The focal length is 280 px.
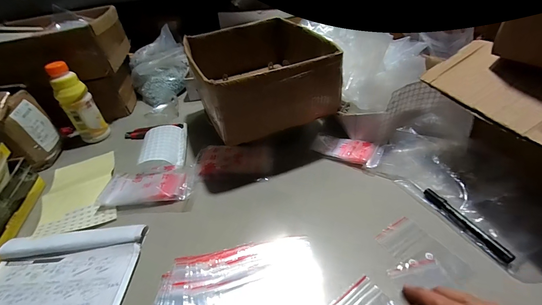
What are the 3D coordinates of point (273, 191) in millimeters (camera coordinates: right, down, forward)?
(5, 71, 503)

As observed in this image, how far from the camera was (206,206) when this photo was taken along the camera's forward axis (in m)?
0.494

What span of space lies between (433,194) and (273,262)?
27.3 centimetres

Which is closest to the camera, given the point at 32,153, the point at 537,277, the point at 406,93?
the point at 537,277

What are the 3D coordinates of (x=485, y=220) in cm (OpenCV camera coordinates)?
(31.0, 9.9, 39.8)

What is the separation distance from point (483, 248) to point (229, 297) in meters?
0.341

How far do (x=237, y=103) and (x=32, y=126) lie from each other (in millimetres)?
479

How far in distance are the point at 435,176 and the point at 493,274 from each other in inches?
6.32

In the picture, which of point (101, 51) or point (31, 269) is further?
point (101, 51)

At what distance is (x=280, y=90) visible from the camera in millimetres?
467

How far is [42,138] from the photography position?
61.3 cm

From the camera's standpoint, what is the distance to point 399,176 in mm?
486

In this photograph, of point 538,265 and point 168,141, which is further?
point 168,141

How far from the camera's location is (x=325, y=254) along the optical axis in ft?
1.283

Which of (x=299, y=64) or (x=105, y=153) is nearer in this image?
(x=299, y=64)

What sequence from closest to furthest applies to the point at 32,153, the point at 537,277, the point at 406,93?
the point at 537,277
the point at 406,93
the point at 32,153

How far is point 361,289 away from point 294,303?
0.284 feet

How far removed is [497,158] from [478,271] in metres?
0.178

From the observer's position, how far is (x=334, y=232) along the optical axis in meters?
0.420

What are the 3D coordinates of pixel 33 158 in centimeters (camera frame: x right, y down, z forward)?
(-51.4, 1.4, 59.7)

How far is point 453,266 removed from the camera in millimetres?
356

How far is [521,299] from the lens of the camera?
1.062 feet

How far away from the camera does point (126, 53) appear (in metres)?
0.794
